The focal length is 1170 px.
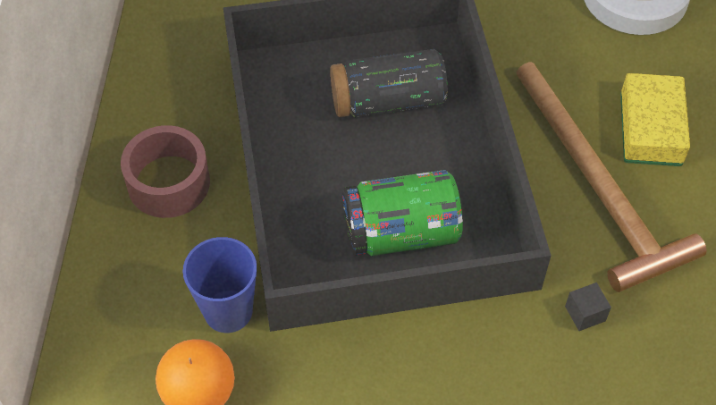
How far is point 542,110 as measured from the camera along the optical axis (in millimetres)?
1394

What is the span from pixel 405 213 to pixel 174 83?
0.372 meters

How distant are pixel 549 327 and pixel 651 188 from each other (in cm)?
22.4

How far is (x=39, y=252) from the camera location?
124.4cm

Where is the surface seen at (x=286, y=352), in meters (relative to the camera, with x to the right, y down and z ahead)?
(-0.076, 0.159, 1.238)

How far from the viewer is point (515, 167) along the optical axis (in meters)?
1.279

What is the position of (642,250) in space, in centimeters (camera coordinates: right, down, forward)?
(31.3, 5.3, 128.2)

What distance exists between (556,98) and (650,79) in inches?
4.47

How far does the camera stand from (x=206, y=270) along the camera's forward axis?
1.231 m

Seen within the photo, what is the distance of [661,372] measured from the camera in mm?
1226

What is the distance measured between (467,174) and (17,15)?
0.531 meters

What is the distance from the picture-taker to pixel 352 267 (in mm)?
1290

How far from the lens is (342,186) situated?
1348mm

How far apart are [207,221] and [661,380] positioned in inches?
20.69

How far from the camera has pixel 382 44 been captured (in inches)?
57.60

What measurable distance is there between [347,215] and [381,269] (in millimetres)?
73

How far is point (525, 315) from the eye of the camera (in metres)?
1.262

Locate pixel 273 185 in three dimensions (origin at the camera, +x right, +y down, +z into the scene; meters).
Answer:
(-0.098, -0.020, 1.348)
